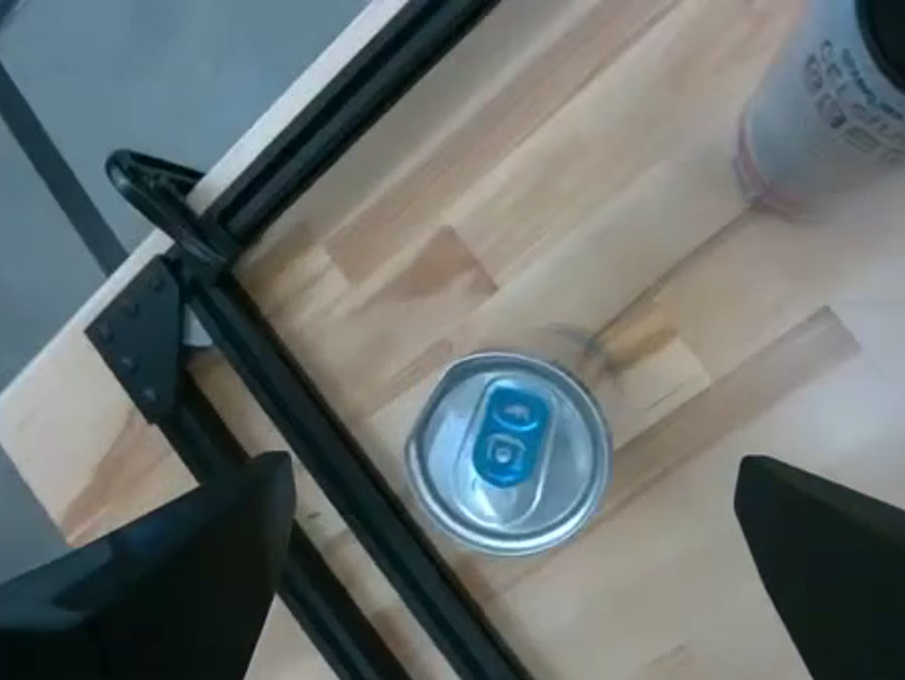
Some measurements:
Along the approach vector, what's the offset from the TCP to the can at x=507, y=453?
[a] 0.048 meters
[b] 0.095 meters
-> [a] 0.048 meters
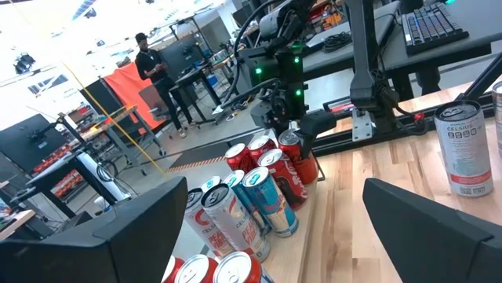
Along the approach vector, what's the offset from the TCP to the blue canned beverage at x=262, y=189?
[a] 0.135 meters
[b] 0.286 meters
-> [b] 0.286 meters
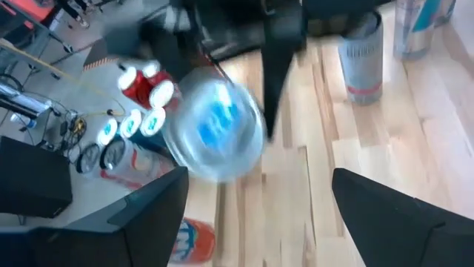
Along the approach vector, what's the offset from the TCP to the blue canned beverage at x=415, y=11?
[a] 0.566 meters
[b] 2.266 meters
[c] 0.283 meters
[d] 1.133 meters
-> [c] 0.283 meters
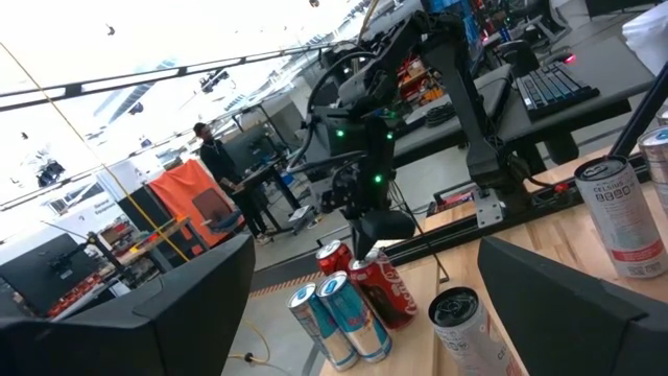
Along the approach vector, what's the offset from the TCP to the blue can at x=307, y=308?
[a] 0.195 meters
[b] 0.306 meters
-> [b] 0.306 meters
